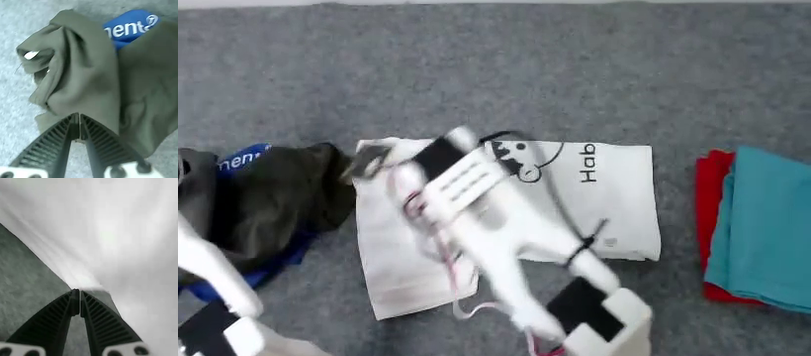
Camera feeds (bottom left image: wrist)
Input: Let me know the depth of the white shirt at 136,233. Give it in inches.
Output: 6.1
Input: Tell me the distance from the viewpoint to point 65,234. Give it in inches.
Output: 6.1
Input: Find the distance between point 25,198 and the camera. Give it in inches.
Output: 5.7
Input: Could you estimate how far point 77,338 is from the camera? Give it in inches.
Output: 8.8
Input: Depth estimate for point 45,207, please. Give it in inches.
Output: 5.8
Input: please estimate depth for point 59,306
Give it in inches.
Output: 4.3
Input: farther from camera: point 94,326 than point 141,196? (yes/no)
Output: No.
